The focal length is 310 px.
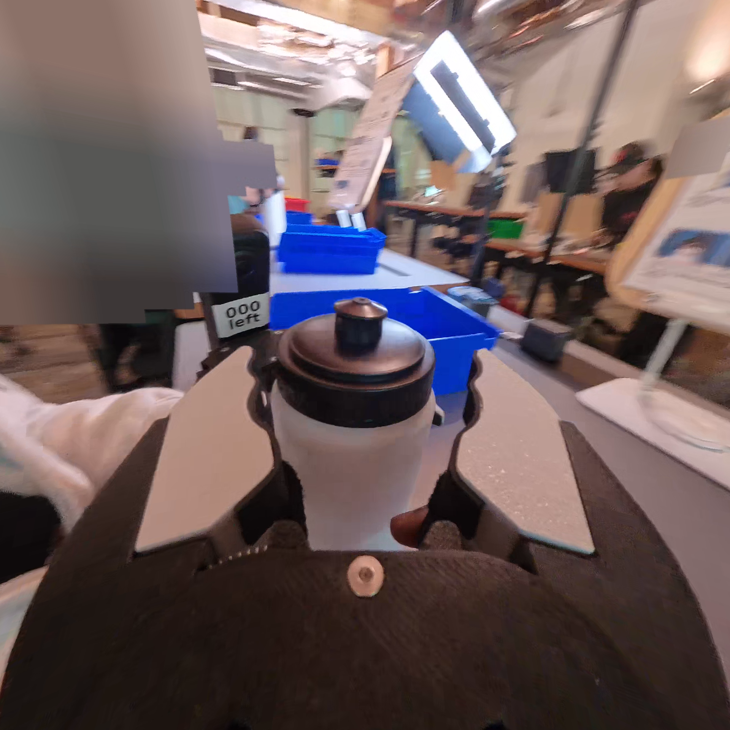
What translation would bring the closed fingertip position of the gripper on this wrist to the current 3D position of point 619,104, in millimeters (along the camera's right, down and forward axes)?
(3039, -3093, 3505)

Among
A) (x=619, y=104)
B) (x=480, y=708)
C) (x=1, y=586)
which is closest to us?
(x=480, y=708)

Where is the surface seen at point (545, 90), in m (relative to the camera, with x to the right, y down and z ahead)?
(2.552, -3.894, 4.341)

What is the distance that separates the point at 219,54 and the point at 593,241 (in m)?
6.26

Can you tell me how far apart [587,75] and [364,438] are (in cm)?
604.9

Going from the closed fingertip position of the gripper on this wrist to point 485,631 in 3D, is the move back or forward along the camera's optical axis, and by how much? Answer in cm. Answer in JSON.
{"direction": "back", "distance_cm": 10.0}

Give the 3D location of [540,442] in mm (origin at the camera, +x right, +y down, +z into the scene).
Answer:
(46, 20, 80)

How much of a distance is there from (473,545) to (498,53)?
647.1 cm

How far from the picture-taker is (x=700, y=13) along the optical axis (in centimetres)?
301.0

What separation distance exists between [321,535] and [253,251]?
0.16 metres

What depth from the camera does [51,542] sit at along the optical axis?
0.18 metres

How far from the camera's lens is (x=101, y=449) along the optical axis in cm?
24.3

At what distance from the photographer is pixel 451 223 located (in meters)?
2.43

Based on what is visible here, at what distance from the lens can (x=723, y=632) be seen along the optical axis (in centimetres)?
22.3

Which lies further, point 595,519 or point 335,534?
point 335,534

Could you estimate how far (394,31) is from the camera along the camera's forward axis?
3.91 metres

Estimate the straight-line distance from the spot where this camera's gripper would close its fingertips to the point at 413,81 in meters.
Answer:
1.10

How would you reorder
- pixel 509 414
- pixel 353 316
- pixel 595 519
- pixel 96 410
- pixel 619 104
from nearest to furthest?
pixel 595 519, pixel 509 414, pixel 353 316, pixel 96 410, pixel 619 104

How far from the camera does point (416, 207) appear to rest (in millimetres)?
2674

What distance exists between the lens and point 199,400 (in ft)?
0.30

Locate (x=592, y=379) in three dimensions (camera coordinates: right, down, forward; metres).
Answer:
(0.393, 0.025, 0.529)

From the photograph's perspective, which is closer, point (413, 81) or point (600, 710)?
point (600, 710)

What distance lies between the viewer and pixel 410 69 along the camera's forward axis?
935 mm

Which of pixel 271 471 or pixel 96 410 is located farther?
pixel 96 410

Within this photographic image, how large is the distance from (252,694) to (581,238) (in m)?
2.24

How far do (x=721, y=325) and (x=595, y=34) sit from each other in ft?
19.11

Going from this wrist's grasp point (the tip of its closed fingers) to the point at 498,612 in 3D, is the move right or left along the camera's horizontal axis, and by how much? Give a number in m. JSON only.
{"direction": "right", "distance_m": 0.022}
